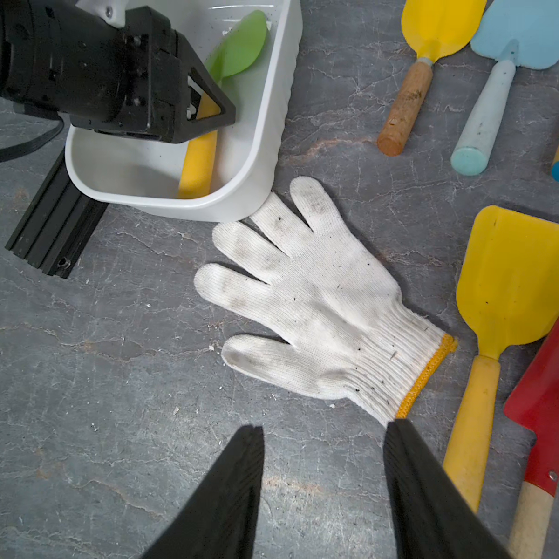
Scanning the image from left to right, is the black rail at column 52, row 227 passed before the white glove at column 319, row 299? yes
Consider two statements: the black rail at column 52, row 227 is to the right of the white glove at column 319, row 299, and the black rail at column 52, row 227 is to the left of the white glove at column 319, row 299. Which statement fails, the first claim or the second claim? the first claim
